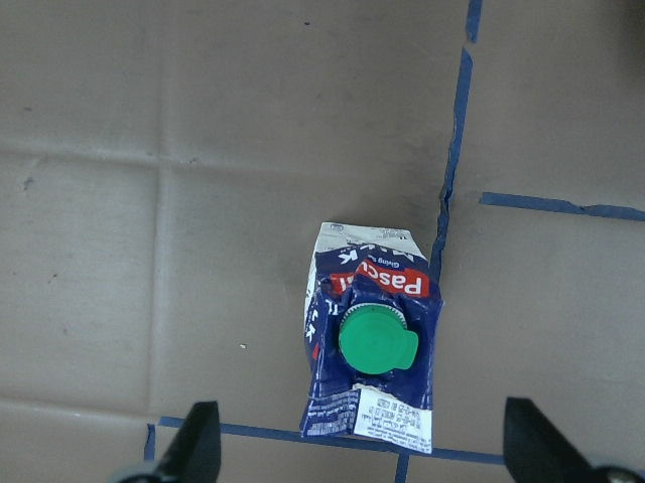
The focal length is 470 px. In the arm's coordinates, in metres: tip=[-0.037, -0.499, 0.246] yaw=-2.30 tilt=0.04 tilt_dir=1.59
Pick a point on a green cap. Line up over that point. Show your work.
Green cap: at (377, 346)
Where the gripper would land: (355, 354)
Offset right in the image ≈ 0.010 m
Offset up in the image ≈ 0.004 m
Image right, in the arm's axes = (cos(yaw), sin(yaw)) = (cos(-2.30), sin(-2.30)) = (-0.666, -0.746)
Image up, in the arm's axes = (-sin(yaw), cos(yaw)) = (0.746, -0.666)
Move = offset right · image right + offset up · image up = 0.010 · (-0.666, -0.746) + 0.004 · (0.746, -0.666) = (-0.004, -0.010) m
Target = tip + move = (-0.037, -0.499) + (-0.004, -0.010) = (-0.041, -0.509) m
Distance to move = √((-0.004)² + (-0.010)²) = 0.011 m
Lined up already (within 0.02 m)? 0.011 < 0.02, so yes
